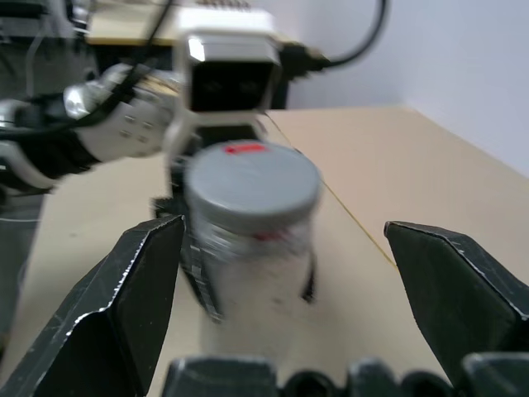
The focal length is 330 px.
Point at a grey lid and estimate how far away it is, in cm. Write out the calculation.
Location: (252, 169)
Edge pixels: (186, 187), (319, 187)
Size in pixels = 319 - 186 = 133 px
True size ≈ 4.7 cm
Depth = focal length × true size / size in pixels = 330 × 4.7 / 133 = 11.7 cm
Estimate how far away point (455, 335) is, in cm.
7.1
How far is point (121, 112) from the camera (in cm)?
22.7
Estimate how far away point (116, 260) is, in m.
0.068
